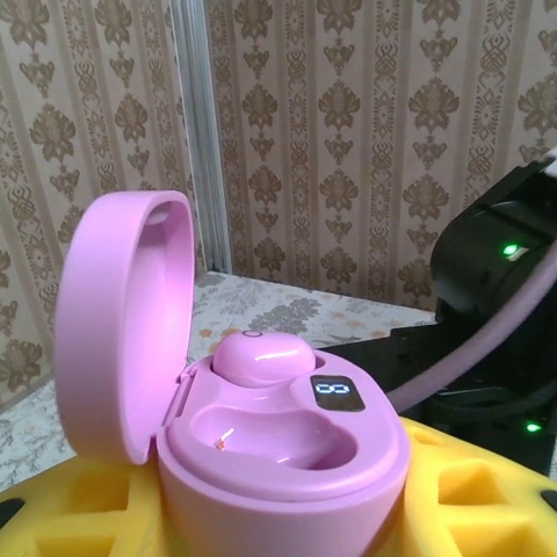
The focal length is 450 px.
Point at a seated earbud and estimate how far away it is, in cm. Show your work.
Location: (251, 359)
Endpoints: (214, 357), (315, 363)
Size in the image = sqrt((315 - 214)**2 + (363 - 357)**2) = 101 px
Real size ~ 2.0 cm
Depth = focal length * real size / size in the image = 450 * 2.0 / 101 = 8.9 cm
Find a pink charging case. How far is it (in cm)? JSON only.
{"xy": [280, 443], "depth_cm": 7.1}
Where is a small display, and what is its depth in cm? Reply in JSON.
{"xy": [335, 393], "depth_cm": 8.0}
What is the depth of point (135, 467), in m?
0.067
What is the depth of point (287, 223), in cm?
82.8
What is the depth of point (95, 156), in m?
0.650
